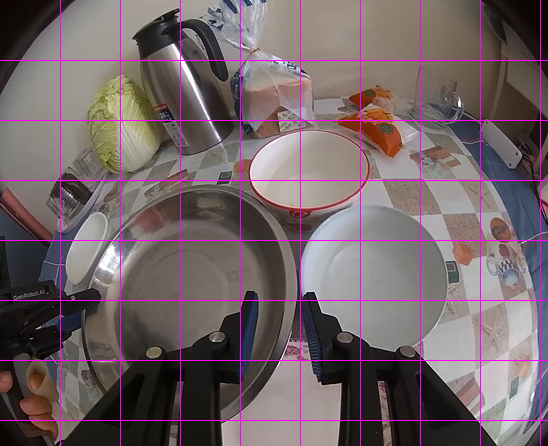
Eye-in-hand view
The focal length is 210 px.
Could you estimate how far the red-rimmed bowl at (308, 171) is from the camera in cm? Looking through the camera, the red-rimmed bowl at (308, 171) is about 24.8cm away.
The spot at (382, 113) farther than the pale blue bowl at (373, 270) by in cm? Compared with the pale blue bowl at (373, 270), the spot at (382, 113) is farther from the lens by 7.0cm.
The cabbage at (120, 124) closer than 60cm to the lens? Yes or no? yes
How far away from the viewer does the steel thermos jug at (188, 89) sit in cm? The distance between the camera and the steel thermos jug at (188, 89) comes out to 24.9cm.
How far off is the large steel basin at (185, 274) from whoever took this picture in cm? The range from the camera to the large steel basin at (185, 274) is 18.9cm.
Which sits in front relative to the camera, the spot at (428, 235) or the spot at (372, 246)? The spot at (428, 235) and the spot at (372, 246) differ in depth, and the closer of them is the spot at (428, 235).
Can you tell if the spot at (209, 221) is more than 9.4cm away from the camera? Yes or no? yes
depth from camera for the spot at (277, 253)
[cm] The scene depth at the spot at (277, 253) is 15.1cm.
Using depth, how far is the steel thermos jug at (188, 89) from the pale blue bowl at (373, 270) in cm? The straight-line distance between the steel thermos jug at (188, 89) and the pale blue bowl at (373, 270) is 36.0cm.
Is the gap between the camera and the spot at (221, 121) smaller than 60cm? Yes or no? yes
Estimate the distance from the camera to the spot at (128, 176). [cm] The range from the camera to the spot at (128, 176) is 37.8cm.
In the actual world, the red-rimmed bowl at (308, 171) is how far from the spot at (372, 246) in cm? The distance of the red-rimmed bowl at (308, 171) from the spot at (372, 246) is about 12.7cm.
